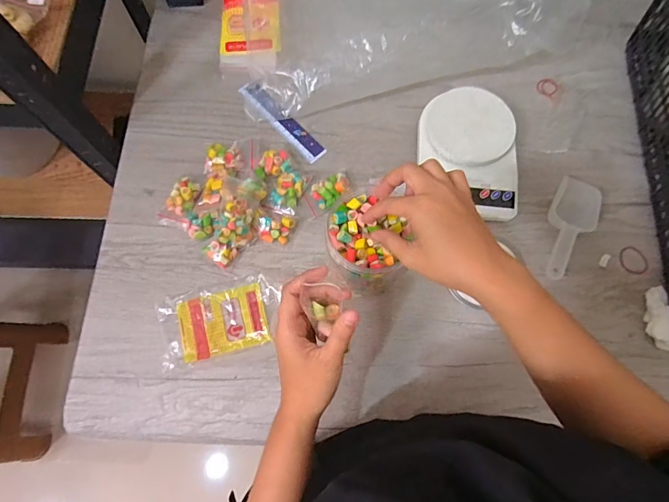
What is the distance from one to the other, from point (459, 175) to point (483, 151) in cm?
20.4

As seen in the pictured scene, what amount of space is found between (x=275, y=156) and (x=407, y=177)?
24.0cm

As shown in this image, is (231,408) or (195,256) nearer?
(231,408)

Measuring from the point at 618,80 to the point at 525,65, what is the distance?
5.33 inches

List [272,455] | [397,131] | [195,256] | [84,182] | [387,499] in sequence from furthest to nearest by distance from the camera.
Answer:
[84,182] → [397,131] → [195,256] → [272,455] → [387,499]

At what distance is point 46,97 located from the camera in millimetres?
448

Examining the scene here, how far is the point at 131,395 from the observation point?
0.437m

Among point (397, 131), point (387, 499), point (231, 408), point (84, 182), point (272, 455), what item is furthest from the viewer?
point (84, 182)

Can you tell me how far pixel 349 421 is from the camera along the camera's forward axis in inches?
17.27

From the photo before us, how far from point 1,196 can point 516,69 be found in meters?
1.026

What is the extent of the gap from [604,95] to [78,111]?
0.726 metres

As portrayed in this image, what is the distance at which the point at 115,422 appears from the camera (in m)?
0.430

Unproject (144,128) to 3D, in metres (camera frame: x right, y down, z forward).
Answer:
(-0.262, -0.169, 0.544)

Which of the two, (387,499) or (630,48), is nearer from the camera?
(387,499)

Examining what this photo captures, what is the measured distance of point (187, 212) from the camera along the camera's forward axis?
49.0cm

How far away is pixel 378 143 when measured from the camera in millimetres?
538

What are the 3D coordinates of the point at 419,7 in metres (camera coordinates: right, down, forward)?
(0.104, -0.296, 0.479)

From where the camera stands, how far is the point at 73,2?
1.628 ft

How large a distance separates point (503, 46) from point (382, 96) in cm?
17.0

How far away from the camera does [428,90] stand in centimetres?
57.4

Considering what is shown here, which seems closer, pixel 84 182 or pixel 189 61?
pixel 189 61

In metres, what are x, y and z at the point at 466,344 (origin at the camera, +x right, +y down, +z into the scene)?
(0.153, 0.109, 0.457)

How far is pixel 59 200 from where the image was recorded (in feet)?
2.759
